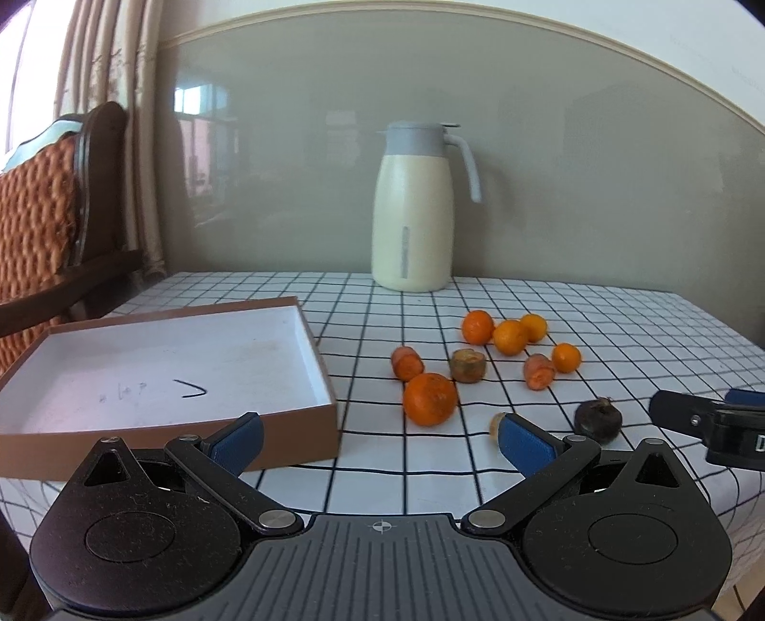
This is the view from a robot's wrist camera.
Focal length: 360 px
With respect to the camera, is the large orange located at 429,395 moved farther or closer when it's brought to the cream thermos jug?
farther

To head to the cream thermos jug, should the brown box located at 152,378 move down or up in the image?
up

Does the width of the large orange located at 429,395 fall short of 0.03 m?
no

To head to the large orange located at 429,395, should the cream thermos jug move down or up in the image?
down

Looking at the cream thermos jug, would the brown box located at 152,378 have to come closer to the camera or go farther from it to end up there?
farther

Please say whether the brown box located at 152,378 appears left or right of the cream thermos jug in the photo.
left

